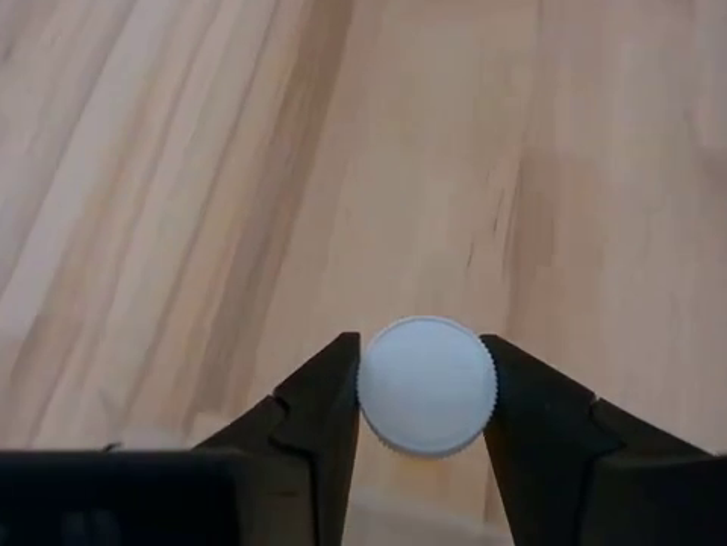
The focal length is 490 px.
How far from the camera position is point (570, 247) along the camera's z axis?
0.772 ft

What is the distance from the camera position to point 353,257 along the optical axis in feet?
0.784

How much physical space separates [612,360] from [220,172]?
213 millimetres

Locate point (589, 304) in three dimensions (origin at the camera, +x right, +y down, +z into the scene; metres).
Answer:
(0.106, 0.015, 0.225)

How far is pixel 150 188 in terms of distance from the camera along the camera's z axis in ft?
0.847

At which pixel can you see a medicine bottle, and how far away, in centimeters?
[426,385], 9.3 centimeters

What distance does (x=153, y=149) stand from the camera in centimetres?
26.7

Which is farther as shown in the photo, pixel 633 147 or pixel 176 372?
pixel 633 147

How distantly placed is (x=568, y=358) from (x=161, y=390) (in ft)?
0.600

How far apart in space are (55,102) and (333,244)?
18.4 centimetres

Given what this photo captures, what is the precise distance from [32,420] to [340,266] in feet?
0.500

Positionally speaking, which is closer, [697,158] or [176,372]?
[176,372]

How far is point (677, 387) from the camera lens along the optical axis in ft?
0.687

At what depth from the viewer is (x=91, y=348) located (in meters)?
0.229

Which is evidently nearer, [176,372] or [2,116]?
[176,372]

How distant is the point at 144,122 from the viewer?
0.274 m

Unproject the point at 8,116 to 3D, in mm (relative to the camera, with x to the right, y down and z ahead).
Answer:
(-199, -88, 280)

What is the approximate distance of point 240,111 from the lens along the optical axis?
0.273 meters
